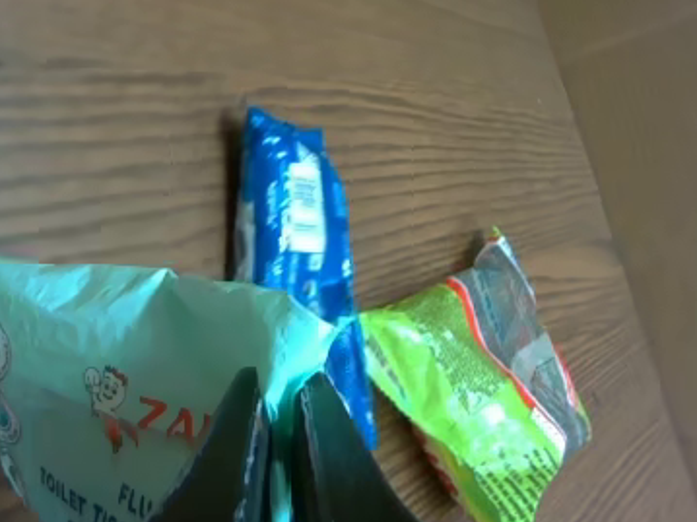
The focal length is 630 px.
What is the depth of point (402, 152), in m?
0.390
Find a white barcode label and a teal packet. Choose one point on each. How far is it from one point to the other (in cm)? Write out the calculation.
White barcode label: at (307, 216), depth ~ 25.8 cm
Teal packet: at (103, 350), depth ~ 11.1 cm
Gap in the image plane ~ 4.4 cm
Depth gap = 25.8 - 11.1 = 14.7 cm
Straight-line distance = sqrt(gap in the image plane**2 + depth gap**2) = sqrt(4.4**2 + 14.7**2) = 15.3 cm
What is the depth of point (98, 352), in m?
0.112
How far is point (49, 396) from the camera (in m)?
0.121
